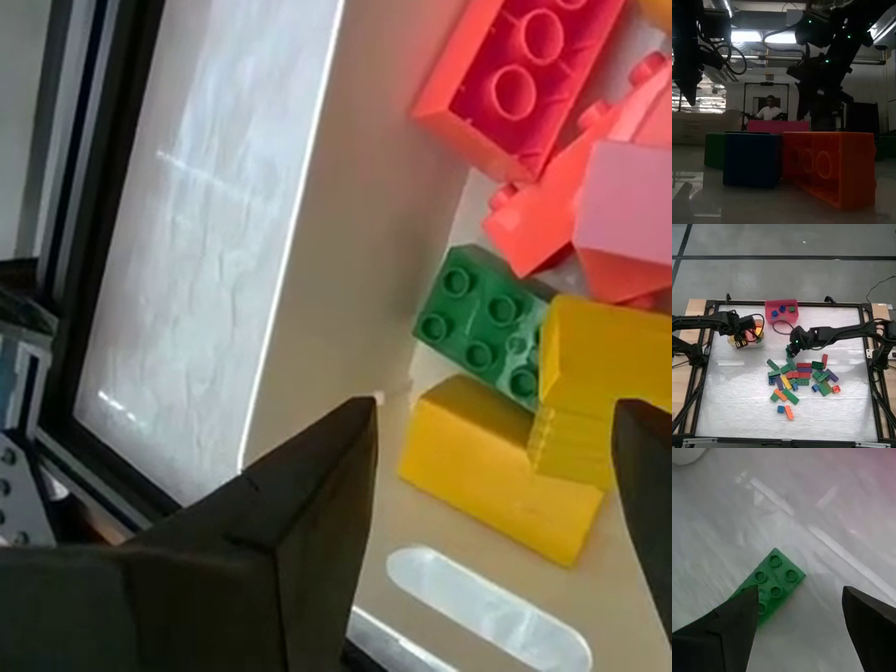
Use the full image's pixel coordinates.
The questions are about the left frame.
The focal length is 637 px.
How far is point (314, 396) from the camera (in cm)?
18.1
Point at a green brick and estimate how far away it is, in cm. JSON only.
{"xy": [474, 320], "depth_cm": 19.5}
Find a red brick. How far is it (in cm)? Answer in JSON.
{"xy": [520, 65], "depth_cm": 16.0}
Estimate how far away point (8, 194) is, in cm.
163.5
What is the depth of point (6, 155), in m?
1.61
